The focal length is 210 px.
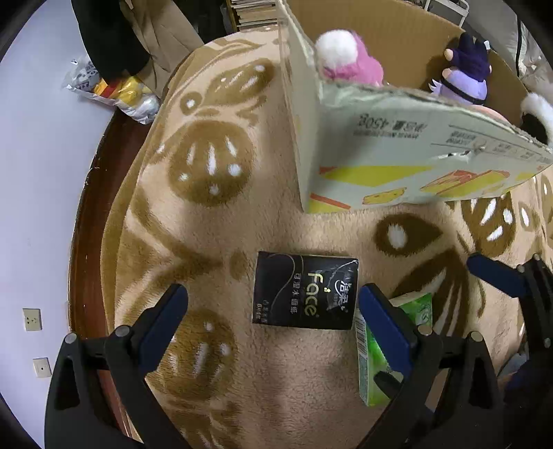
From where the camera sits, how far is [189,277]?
0.16m

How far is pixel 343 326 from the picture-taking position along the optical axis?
115mm

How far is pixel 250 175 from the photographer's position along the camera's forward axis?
0.17 m

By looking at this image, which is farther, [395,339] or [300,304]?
[300,304]

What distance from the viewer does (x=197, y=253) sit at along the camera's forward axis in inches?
6.50

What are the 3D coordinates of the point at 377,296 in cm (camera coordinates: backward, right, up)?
(-9.0, 5.0, -3.5)

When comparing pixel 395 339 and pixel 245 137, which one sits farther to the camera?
pixel 245 137

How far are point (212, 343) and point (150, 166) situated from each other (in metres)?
0.18

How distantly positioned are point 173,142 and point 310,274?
182 mm

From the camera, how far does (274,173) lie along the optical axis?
0.560 feet

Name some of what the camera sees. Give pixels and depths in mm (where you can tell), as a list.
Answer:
- plastic bag (118,97): 548 mm
- cardboard box (397,162): 74 mm
- rug (207,207): 173 mm
- black tissue pack (305,291): 121 mm
- green tissue pack (380,359)

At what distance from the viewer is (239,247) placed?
0.16 metres

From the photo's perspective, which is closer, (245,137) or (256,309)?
(256,309)

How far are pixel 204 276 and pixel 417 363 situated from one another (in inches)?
6.02

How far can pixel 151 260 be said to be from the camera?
16.8cm

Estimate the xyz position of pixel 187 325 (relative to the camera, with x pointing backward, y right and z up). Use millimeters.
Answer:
(-152, -71, -83)

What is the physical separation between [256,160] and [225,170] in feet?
0.10

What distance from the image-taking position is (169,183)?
0.596 feet
